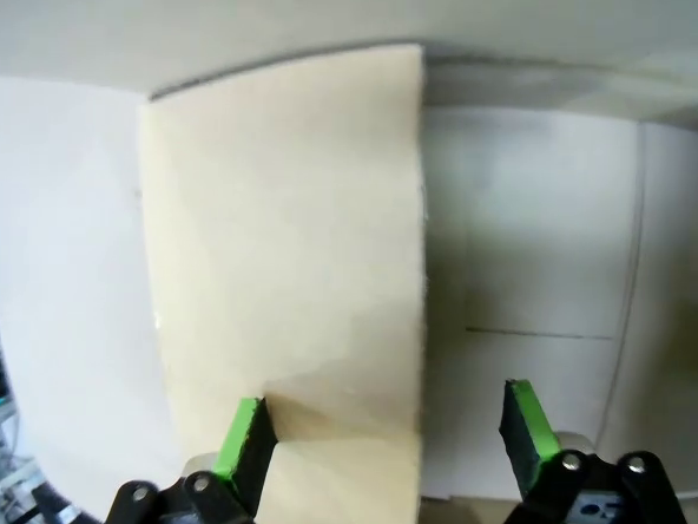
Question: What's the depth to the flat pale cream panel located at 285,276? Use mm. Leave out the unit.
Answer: 151

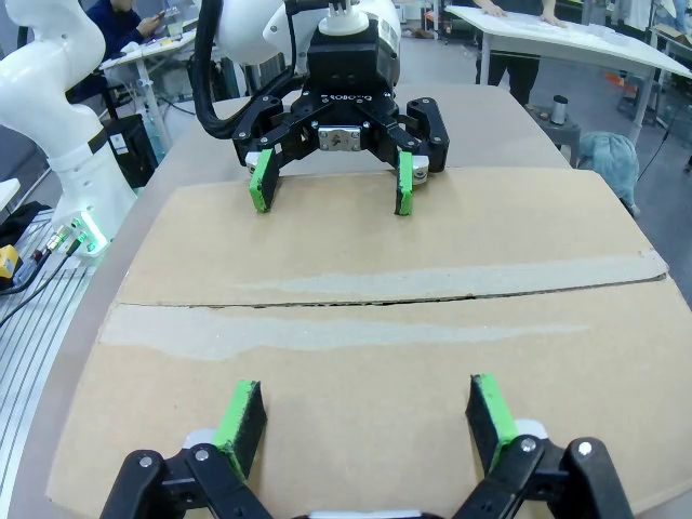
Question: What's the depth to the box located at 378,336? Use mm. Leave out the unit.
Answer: 178

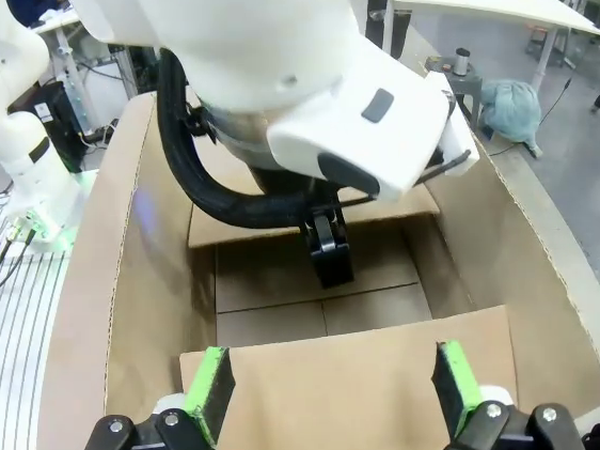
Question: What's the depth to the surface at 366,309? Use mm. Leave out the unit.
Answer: 409

